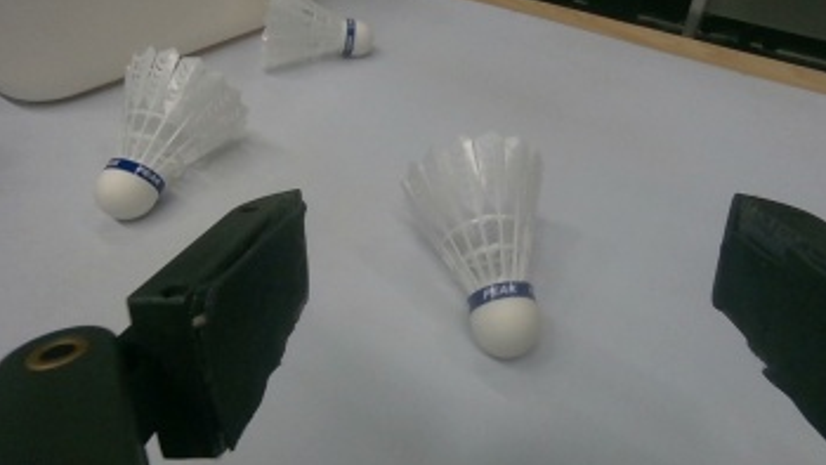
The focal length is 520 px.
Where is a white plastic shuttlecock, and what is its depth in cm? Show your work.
Location: (473, 187)
Edges: (471, 321), (473, 140)
Size in the image = √((473 - 471)² + (321 - 140)²) = 181 px
Actual size ≈ 7.0 cm
Distance = focal length · actual size / size in the image = 520 · 7.0 / 181 = 20.1 cm
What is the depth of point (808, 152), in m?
0.318
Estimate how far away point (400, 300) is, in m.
0.221
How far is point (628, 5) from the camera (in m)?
1.853
